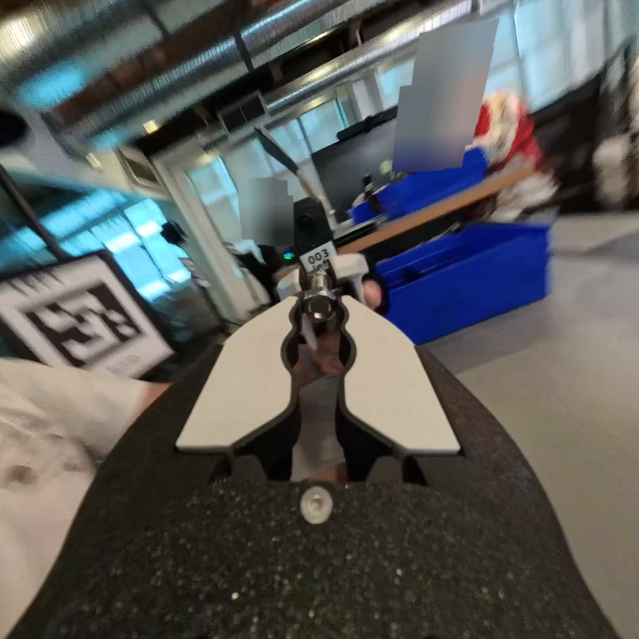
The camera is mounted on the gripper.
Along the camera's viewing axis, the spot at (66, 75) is 2.17 meters out.
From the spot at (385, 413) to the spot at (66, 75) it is 3.57 meters.
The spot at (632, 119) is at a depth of 0.82 meters.
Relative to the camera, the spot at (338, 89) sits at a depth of 4.35 meters.
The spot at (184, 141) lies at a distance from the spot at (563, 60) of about 6.09 meters.
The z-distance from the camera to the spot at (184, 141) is 4.18 meters.
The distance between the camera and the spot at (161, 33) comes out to 2.15 meters.
